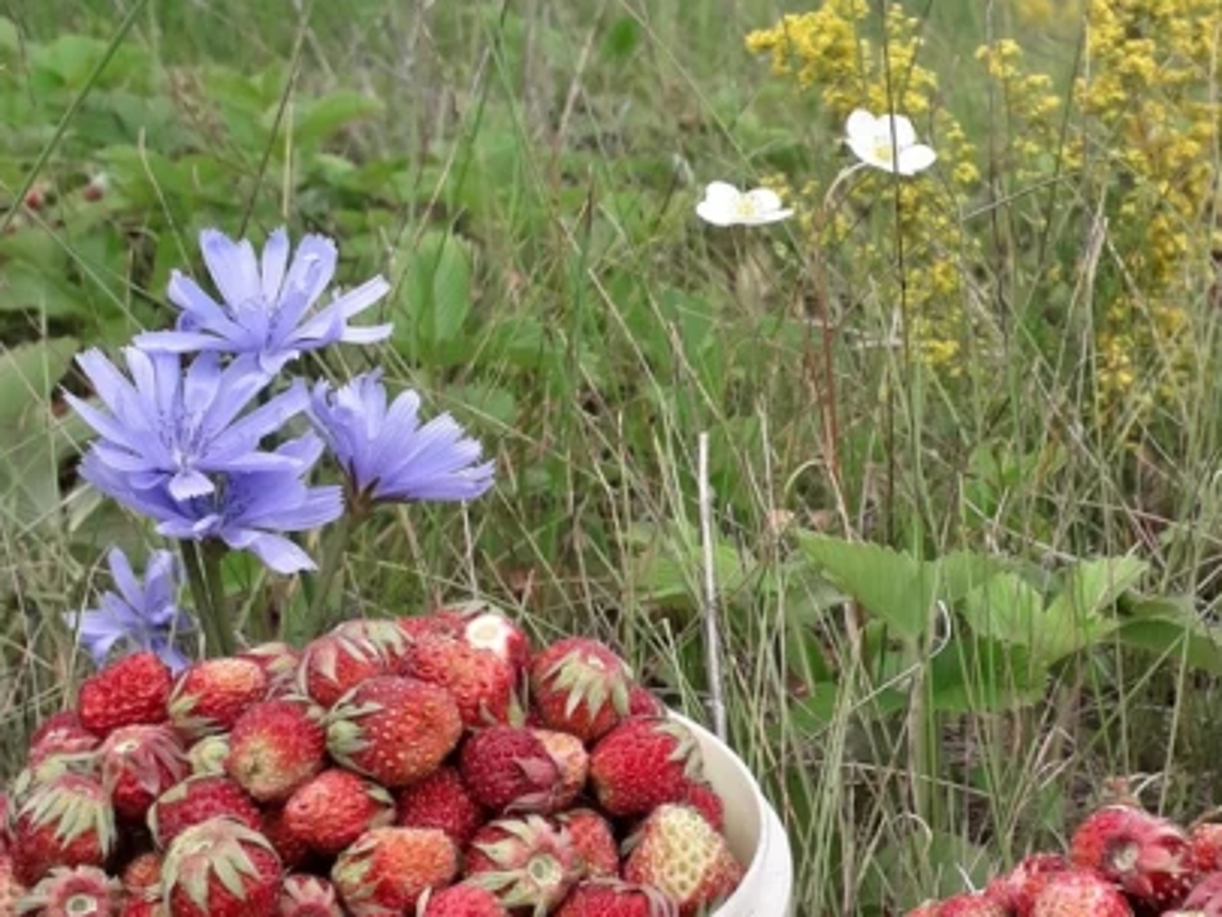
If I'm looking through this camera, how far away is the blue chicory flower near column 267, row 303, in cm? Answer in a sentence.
The blue chicory flower near column 267, row 303 has a depth from the camera of 47.2 centimeters.
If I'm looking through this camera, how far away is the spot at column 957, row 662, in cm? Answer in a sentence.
The spot at column 957, row 662 has a depth from the camera of 50.7 centimeters.
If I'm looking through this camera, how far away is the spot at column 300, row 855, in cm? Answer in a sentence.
The spot at column 300, row 855 has a depth from the camera of 39.8 centimeters.
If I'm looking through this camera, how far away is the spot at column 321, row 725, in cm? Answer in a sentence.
The spot at column 321, row 725 has a depth from the camera of 40.4 centimeters.
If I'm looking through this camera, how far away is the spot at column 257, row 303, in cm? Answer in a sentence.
The spot at column 257, row 303 has a depth from the camera of 47.0 centimeters.
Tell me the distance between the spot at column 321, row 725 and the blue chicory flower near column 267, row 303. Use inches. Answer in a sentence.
Going straight from the spot at column 321, row 725 to the blue chicory flower near column 267, row 303 covers 3.8 inches.
